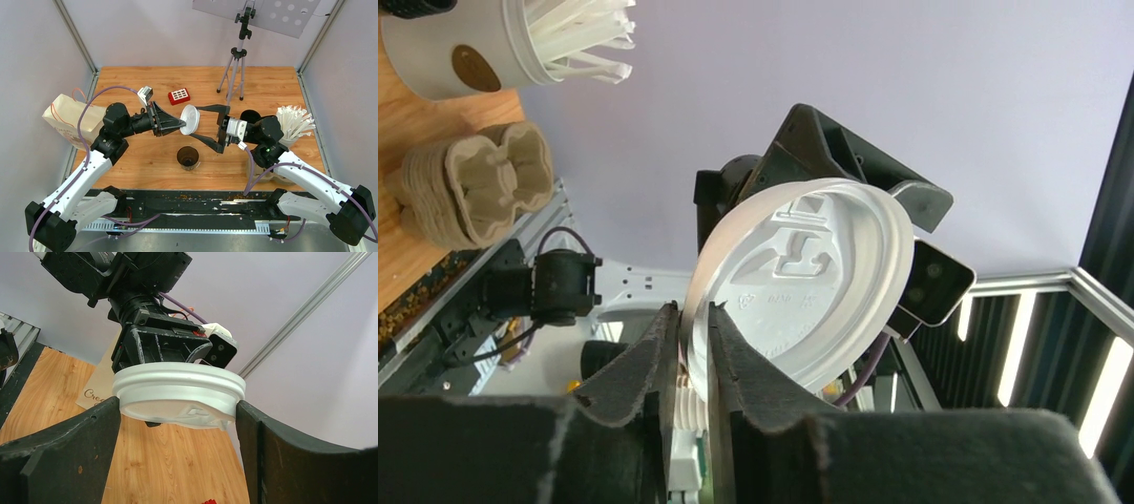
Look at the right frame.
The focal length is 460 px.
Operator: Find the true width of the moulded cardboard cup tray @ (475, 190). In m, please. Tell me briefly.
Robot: The estimated width of the moulded cardboard cup tray @ (475, 190) is 0.108 m.
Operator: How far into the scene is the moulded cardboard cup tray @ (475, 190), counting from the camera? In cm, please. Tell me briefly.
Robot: The camera is separated from the moulded cardboard cup tray @ (475, 190) by 49.0 cm.
